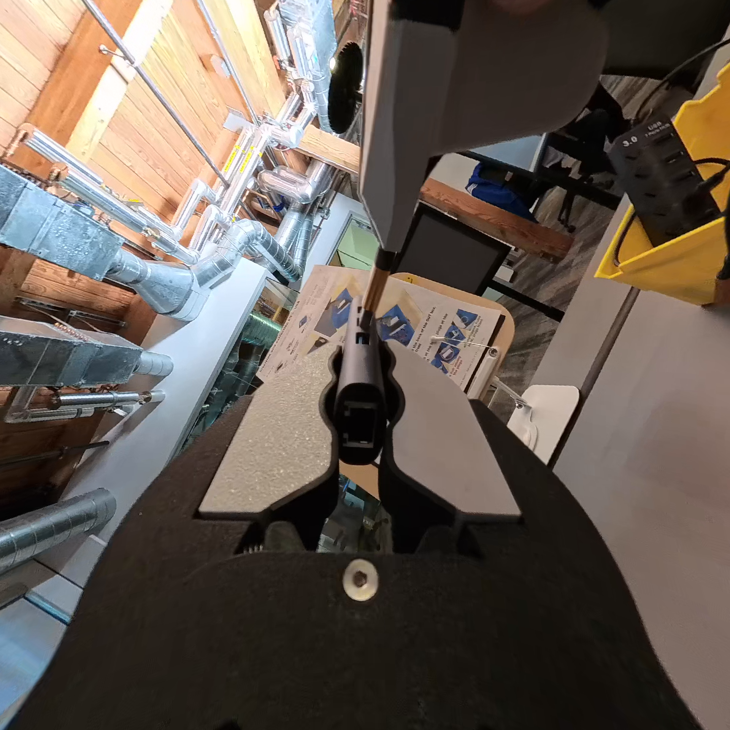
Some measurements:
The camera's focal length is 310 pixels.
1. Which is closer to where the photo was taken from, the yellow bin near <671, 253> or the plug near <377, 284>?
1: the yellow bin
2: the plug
2
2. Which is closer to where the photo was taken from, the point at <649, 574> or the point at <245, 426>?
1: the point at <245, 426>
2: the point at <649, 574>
1
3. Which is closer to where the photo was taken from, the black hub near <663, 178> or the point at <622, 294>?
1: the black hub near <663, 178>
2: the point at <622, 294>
1
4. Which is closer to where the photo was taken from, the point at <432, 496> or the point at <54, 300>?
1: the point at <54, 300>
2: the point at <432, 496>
2
